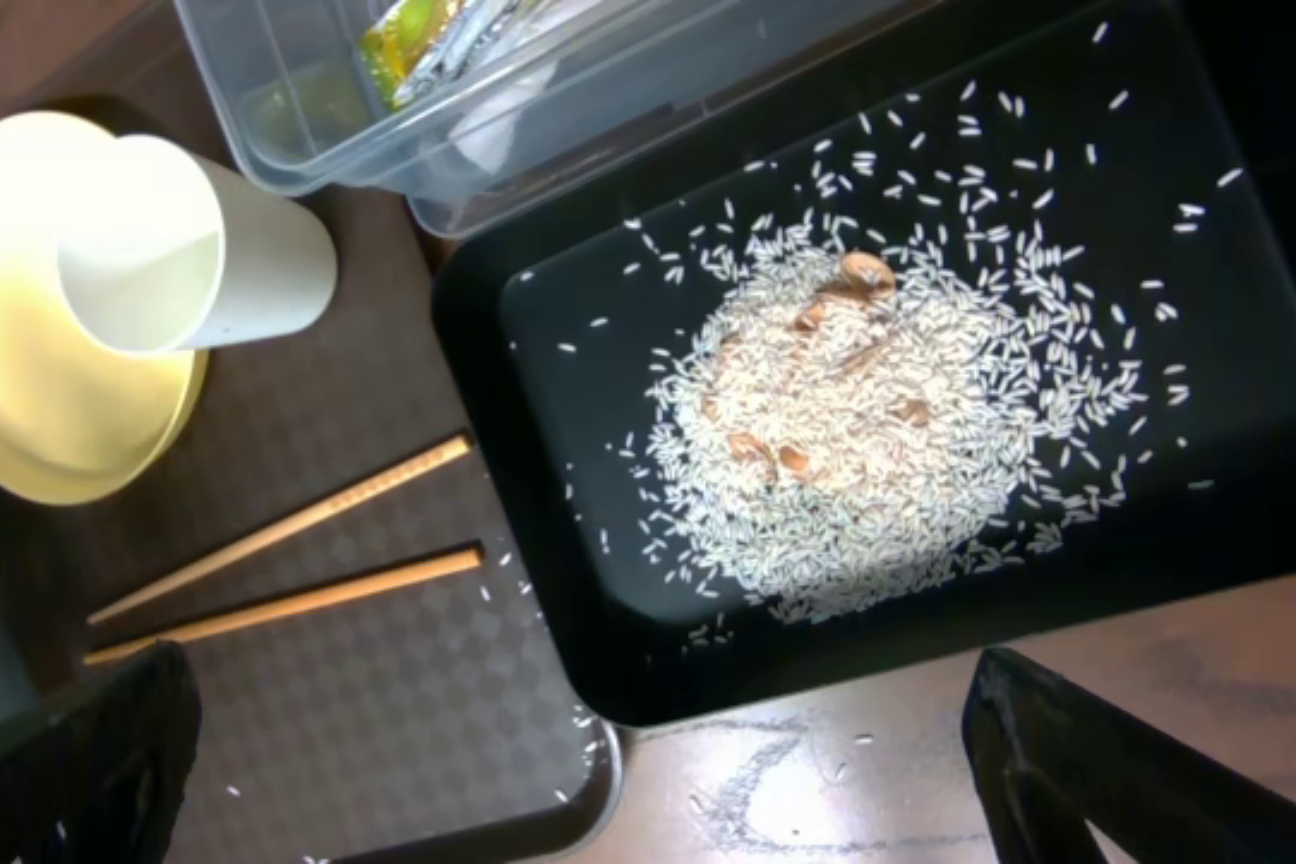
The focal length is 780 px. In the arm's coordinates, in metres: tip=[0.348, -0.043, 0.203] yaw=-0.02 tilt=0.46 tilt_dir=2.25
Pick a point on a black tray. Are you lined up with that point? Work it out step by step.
Black tray: pixel (1232, 73)
Spot straight below the gripper: (741, 478)
Error right in the image ≈ 0.143 m
Error up in the image ≈ 0.132 m
Image right, in the arm's axes = (cos(yaw), sin(yaw)) = (cos(-0.02), sin(-0.02)) = (1.000, -0.020)
Image up, in the arm's axes = (-sin(yaw), cos(yaw)) = (0.020, 1.000)
Move = error right × image right + error up × image up = 0.143 × (1.000, -0.020) + 0.132 × (0.020, 1.000) = (0.146, 0.129) m
Target = tip + move = (0.348, -0.043) + (0.146, 0.129) = (0.494, 0.086) m
Distance to move = √(0.146² + 0.129²) = 0.195 m
Lined up (within 0.02 m)? 0.195 ≥ 0.02, so no
